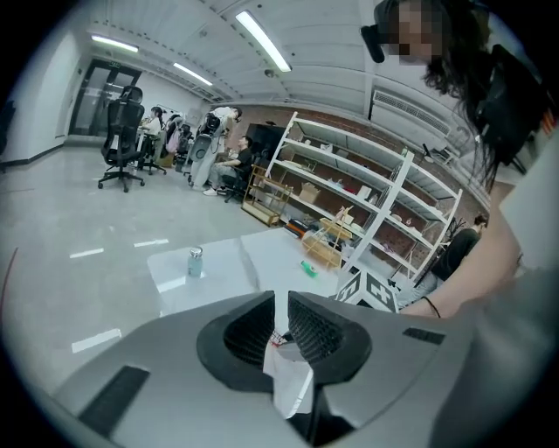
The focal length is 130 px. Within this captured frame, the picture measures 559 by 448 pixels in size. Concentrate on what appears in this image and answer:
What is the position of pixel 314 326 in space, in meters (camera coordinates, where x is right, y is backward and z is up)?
(0.022, -0.073, -0.066)

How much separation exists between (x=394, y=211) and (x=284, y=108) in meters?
3.403

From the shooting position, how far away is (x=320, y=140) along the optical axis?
7.673 feet

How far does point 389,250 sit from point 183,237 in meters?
2.431

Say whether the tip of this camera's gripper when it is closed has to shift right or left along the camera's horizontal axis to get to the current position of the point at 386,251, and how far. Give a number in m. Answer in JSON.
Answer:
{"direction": "right", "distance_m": 1.454}

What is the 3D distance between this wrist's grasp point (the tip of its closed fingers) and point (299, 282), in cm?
43.4

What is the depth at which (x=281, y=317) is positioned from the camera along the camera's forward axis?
32.7 cm

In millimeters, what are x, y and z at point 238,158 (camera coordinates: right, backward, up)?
(-720, -2034, 1146)

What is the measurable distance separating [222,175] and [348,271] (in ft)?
8.594

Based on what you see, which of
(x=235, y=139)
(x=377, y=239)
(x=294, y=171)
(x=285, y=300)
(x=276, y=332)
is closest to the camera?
(x=276, y=332)

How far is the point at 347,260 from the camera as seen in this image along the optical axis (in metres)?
1.805

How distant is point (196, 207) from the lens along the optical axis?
1553 millimetres

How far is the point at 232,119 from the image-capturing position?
1679 mm

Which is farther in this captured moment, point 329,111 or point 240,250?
point 329,111

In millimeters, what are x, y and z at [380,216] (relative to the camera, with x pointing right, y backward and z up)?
(1341, -1546, 135)

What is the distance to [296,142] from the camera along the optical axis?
1.990 m

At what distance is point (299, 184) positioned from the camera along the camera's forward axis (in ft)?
8.724

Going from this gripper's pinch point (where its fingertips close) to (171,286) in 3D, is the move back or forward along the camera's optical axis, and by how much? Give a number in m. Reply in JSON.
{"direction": "forward", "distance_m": 0.138}

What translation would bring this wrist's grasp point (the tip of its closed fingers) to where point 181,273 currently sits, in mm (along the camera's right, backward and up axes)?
(-278, -185, -73)

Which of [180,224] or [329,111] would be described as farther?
[329,111]

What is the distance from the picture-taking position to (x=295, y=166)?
2.089 m

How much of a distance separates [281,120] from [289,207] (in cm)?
220.6

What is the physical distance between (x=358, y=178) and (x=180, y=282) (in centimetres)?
266.7

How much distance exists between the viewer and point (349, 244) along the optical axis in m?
2.292

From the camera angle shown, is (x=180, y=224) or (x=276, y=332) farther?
(x=180, y=224)

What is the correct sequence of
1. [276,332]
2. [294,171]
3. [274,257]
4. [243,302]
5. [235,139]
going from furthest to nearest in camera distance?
[235,139] > [294,171] > [274,257] > [276,332] > [243,302]

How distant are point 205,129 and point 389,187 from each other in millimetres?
2975
